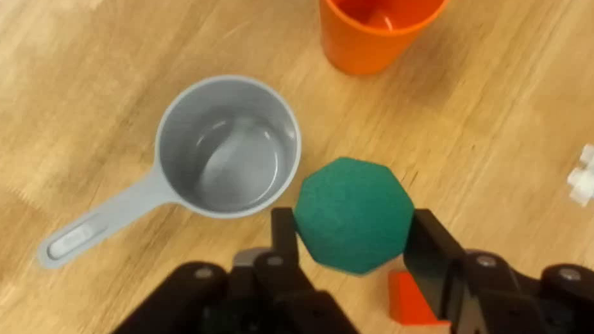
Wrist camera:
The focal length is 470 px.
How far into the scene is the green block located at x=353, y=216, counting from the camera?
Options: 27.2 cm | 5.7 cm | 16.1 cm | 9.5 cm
16.1 cm
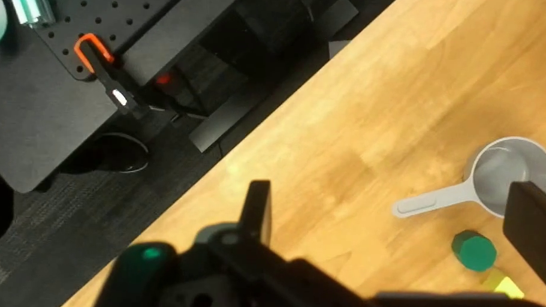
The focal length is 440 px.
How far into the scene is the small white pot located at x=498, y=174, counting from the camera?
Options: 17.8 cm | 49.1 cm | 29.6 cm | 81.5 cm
49.1 cm
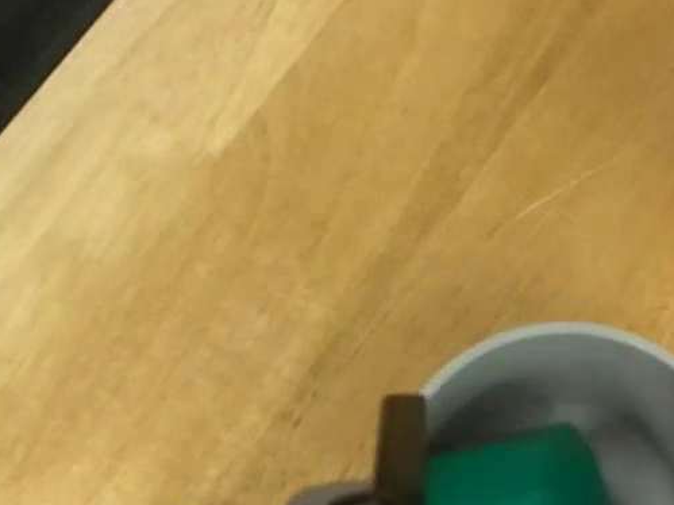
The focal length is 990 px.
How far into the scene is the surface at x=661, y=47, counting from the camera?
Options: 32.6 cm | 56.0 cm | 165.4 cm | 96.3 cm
32.6 cm
